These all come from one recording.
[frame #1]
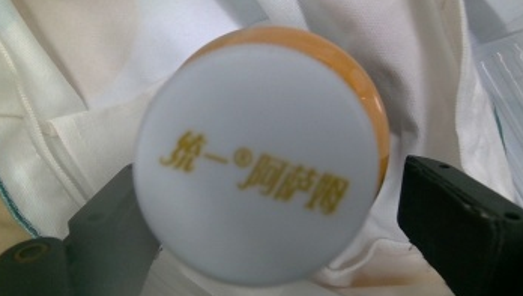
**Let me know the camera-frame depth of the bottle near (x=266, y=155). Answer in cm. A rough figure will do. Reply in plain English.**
The bottle near (x=266, y=155) lies at roughly 7 centimetres from the camera.

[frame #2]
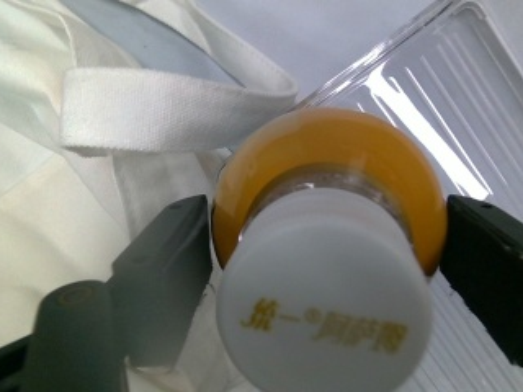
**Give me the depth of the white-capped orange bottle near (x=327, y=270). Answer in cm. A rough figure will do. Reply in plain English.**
Along the camera's viewing axis, the white-capped orange bottle near (x=327, y=270) is 6 centimetres out.

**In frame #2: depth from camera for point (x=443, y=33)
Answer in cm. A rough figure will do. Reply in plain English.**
Point (x=443, y=33) sits 18 centimetres from the camera.

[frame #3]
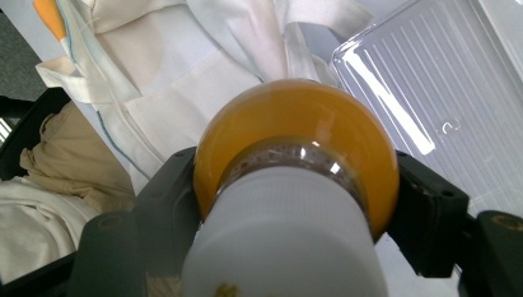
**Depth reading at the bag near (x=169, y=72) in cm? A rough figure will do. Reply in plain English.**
The range from the camera to the bag near (x=169, y=72) is 33 centimetres.

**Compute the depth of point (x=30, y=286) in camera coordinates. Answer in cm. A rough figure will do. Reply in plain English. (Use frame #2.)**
Point (x=30, y=286) lies at roughly 26 centimetres from the camera.

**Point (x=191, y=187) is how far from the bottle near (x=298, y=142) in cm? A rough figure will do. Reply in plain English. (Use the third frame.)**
In the real scene, the bottle near (x=298, y=142) and point (x=191, y=187) are separated by 4 centimetres, point to point.

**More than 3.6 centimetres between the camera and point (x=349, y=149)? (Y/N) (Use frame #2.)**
Y

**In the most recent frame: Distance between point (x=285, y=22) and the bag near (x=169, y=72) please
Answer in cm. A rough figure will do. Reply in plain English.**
The actual distance between point (x=285, y=22) and the bag near (x=169, y=72) is close to 18 centimetres.

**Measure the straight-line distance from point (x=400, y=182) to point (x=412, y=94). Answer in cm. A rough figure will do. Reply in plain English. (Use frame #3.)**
Point (x=400, y=182) and point (x=412, y=94) sit about 24 centimetres from each other.

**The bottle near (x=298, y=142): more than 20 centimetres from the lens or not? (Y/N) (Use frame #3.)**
N

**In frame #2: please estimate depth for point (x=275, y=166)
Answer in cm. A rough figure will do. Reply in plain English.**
The distance between the lens and point (x=275, y=166) is 8 centimetres.

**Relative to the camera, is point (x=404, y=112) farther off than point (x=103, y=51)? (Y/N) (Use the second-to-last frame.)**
Y

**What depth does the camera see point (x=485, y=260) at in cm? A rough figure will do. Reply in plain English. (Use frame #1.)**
The distance from the camera to point (x=485, y=260) is 7 centimetres.

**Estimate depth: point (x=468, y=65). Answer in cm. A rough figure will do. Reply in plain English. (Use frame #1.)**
In camera coordinates, point (x=468, y=65) has a depth of 11 centimetres.

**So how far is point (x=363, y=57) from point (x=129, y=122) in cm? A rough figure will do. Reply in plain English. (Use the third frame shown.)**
In the real scene, point (x=363, y=57) and point (x=129, y=122) are separated by 25 centimetres, point to point.

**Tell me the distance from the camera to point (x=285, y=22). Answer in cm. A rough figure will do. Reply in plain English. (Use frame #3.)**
The depth at point (x=285, y=22) is 19 centimetres.

